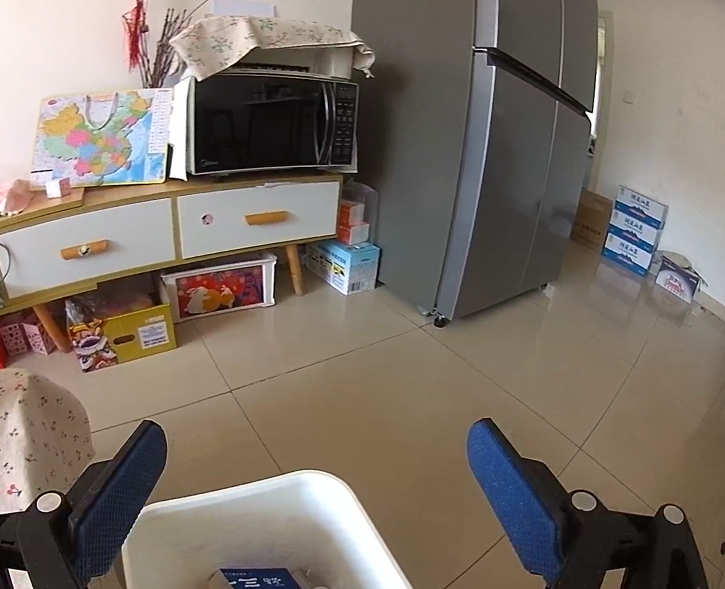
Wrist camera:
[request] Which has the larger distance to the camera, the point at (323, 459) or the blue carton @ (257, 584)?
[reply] Looks like the point at (323, 459).
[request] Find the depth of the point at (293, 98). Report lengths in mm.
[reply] It's 829 mm away.
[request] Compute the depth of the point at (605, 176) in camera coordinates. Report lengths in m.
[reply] It's roughly 2.408 m from the lens.
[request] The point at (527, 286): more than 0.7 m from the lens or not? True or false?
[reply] True
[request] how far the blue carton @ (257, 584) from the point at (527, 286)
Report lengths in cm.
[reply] Around 133.2 cm, point to point.
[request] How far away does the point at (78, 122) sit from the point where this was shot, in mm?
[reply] I'd say 716 mm.
